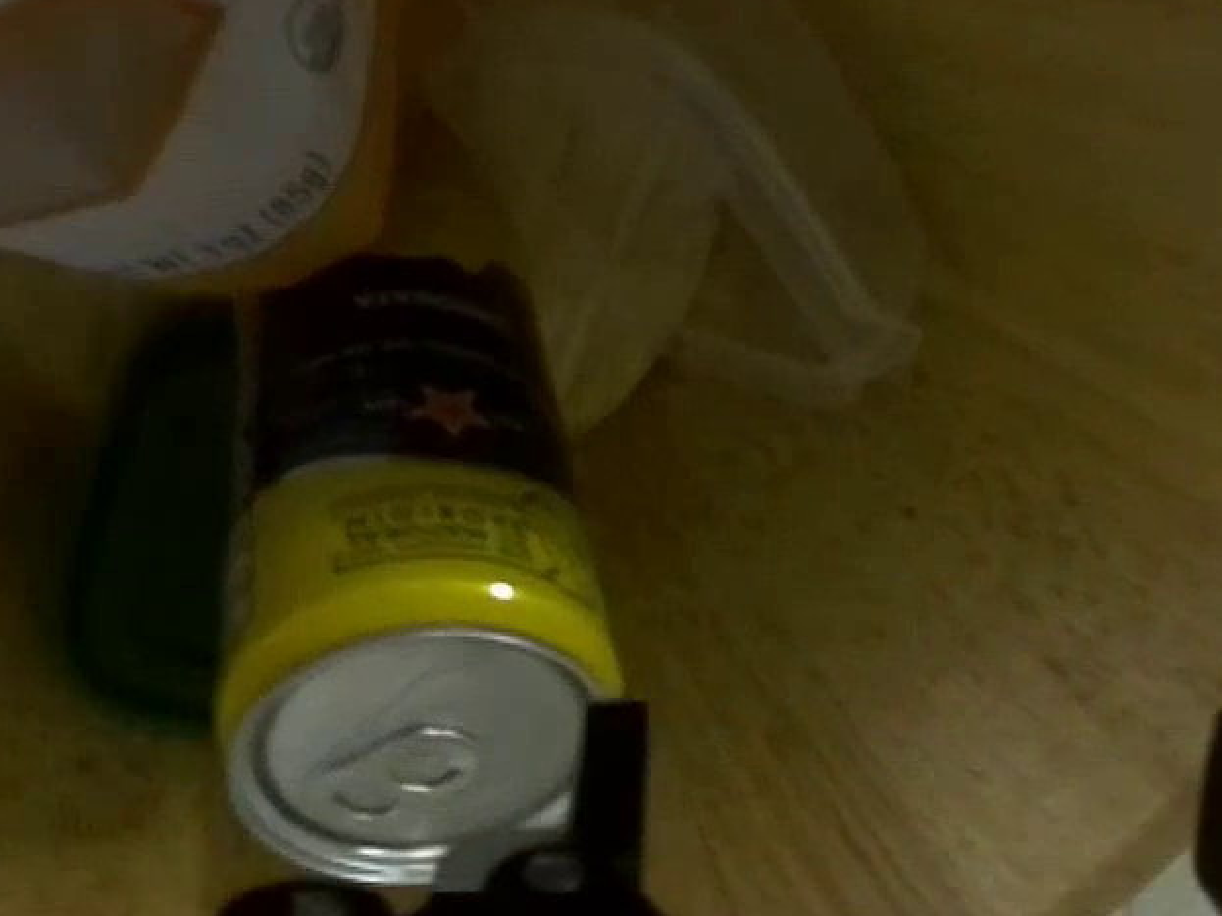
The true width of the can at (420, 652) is 2 in.
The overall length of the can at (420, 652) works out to 4 in.
